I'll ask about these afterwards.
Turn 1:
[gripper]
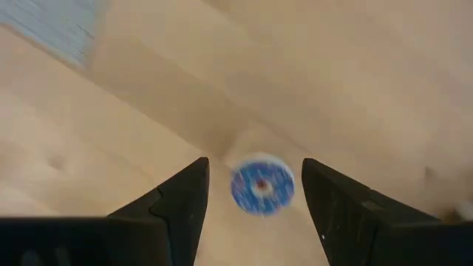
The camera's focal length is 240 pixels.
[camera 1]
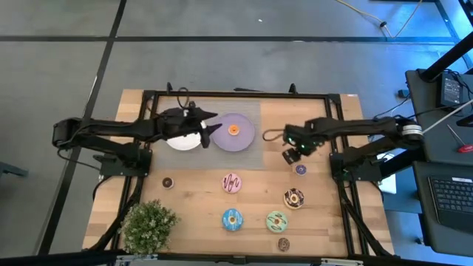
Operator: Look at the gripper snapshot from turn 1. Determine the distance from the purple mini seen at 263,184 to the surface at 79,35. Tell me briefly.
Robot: roughly 0.166 m
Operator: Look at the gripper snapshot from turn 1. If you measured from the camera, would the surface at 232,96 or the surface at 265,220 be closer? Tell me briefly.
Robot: Going with the surface at 232,96.
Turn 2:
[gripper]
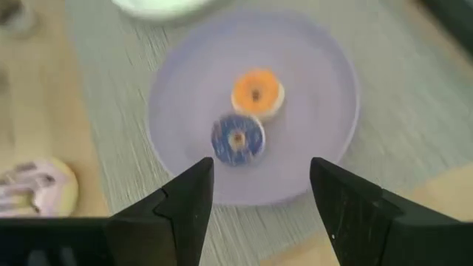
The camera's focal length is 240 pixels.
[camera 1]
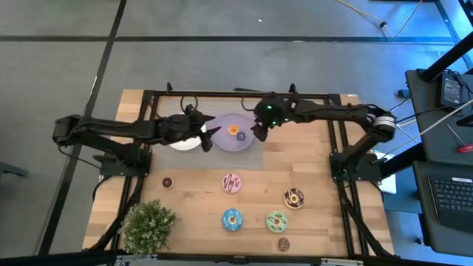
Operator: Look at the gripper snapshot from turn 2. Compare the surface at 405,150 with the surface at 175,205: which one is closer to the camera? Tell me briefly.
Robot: The surface at 175,205.
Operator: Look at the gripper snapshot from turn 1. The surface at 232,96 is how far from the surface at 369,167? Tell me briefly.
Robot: Around 0.114 m.
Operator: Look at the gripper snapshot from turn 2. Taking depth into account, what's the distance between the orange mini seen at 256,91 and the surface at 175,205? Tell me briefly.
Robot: Just about 0.173 m.
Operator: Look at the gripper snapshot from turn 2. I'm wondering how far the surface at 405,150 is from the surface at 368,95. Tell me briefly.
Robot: 0.061 m or so.
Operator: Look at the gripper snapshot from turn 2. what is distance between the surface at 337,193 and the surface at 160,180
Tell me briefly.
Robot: My estimate is 0.196 m.
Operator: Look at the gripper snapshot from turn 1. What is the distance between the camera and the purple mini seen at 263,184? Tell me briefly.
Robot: About 0.173 m from the camera.
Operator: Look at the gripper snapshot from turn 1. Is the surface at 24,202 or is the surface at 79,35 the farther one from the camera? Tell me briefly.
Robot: I'd go with the surface at 24,202.
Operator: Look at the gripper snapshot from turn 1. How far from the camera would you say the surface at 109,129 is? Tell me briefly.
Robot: Its depth is about 0.190 m.
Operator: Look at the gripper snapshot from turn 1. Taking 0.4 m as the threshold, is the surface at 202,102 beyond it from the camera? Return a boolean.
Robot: False
